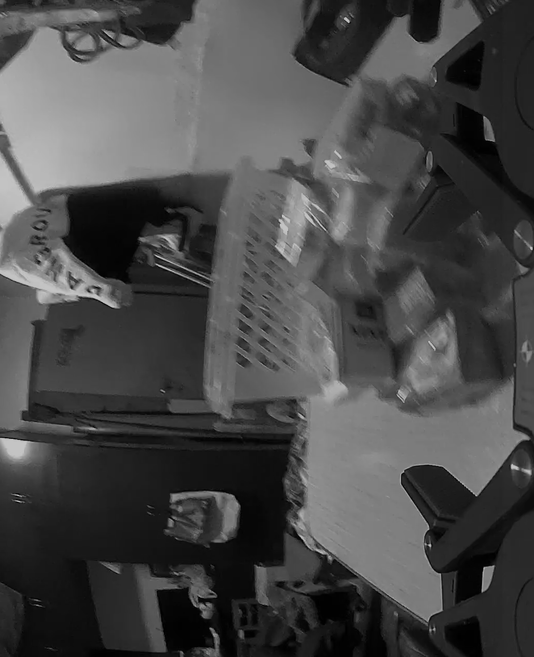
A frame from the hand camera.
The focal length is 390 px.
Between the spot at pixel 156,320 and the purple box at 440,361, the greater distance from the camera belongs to the spot at pixel 156,320.
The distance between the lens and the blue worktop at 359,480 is 33.7 centimeters.
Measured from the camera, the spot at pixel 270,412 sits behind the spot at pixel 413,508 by 236.6 centimeters.
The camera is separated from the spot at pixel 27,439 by 211.7 centimeters.
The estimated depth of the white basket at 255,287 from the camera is 39.1 centimeters.
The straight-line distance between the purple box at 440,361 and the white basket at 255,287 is 23.3 centimeters.
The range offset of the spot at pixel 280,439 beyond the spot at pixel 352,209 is 232.2 centimeters.
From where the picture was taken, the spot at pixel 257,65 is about 81.7 centimeters away.
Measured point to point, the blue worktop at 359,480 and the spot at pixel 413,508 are 9.2 centimeters apart.
